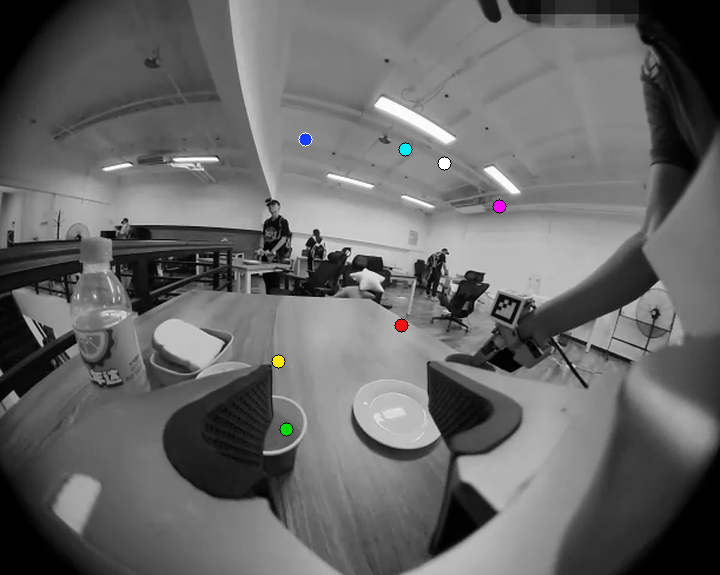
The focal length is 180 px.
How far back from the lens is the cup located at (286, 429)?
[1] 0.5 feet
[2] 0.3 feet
1
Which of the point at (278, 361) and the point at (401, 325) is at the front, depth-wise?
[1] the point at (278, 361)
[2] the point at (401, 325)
1
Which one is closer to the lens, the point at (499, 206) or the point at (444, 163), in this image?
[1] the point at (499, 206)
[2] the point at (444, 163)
2
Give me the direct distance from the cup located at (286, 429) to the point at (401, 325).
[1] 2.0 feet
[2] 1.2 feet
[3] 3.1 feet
1
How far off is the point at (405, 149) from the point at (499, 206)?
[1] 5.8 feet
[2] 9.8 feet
2
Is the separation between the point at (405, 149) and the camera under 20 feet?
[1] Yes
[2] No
1
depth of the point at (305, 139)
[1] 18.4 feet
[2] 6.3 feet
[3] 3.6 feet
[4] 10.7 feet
4
